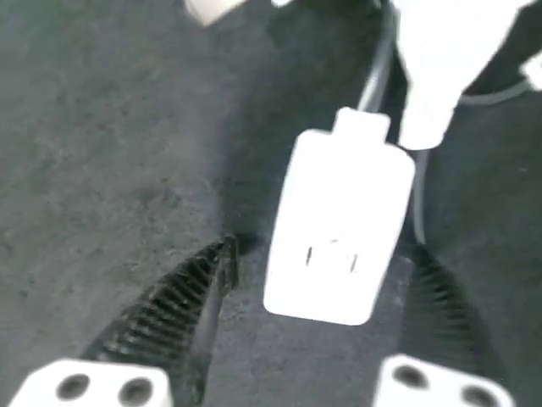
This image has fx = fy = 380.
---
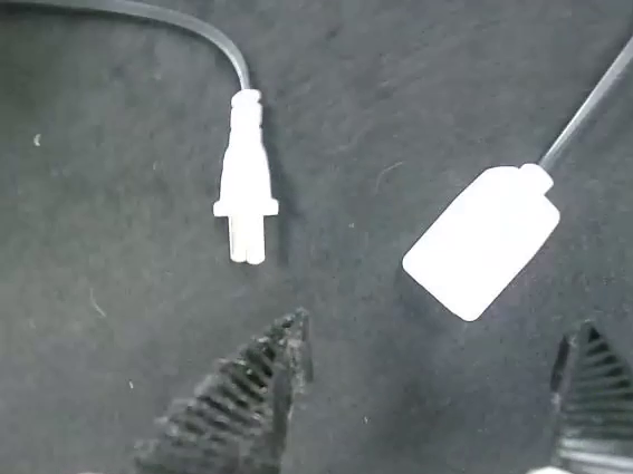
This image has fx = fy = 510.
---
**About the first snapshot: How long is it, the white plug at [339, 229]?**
approx. 2.2 in

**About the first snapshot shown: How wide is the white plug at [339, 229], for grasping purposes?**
approx. 1.2 in

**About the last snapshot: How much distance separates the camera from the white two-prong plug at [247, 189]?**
approx. 6.7 in

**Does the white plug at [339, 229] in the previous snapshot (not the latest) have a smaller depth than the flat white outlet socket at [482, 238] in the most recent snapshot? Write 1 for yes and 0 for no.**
1

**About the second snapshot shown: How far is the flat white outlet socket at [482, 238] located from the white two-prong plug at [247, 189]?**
approx. 3.2 in

